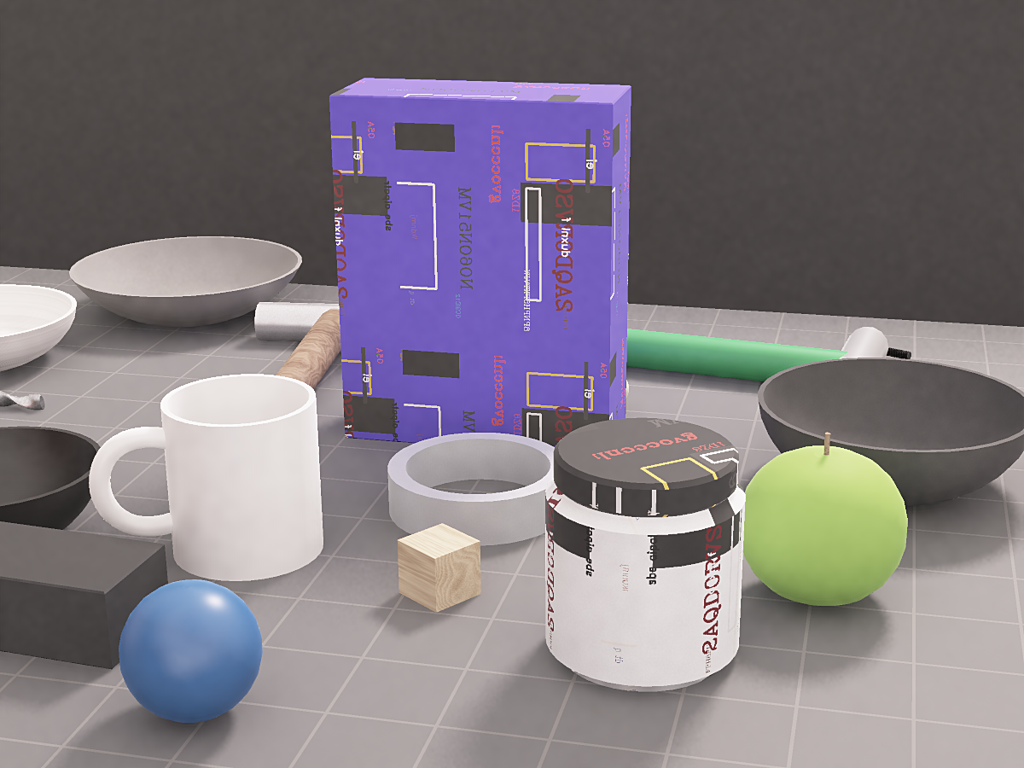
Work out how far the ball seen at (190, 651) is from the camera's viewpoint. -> 61.8 centimeters
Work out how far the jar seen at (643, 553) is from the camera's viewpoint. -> 64.0 centimeters
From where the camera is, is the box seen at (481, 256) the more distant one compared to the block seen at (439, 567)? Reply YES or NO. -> YES
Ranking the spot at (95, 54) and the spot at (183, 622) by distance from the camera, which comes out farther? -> the spot at (95, 54)
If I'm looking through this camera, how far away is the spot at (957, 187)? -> 136.2 centimeters
